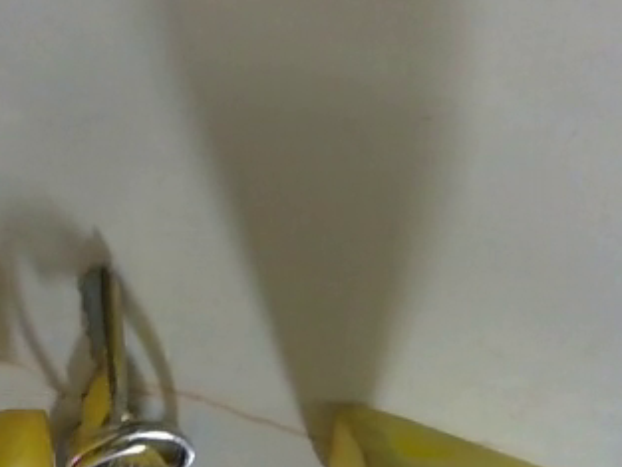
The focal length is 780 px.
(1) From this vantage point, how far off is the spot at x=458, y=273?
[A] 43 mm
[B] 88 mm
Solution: B
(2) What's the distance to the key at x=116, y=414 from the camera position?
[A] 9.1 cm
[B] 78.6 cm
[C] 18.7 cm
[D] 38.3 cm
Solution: A
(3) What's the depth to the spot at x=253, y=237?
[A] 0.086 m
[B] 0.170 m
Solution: A
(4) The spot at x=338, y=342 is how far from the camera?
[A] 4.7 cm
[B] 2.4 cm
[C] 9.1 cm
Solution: C
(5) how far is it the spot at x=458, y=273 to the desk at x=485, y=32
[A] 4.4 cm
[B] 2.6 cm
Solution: B
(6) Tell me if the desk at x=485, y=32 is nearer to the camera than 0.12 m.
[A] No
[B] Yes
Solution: B
